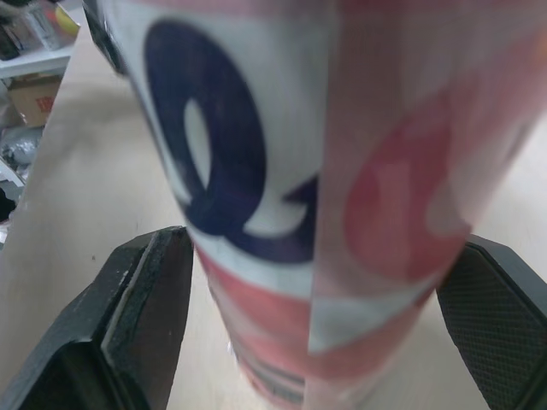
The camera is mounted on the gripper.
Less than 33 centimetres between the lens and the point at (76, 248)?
Yes

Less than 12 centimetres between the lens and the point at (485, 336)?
Yes

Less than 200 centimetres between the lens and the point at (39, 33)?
Yes

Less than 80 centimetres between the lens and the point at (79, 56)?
Yes

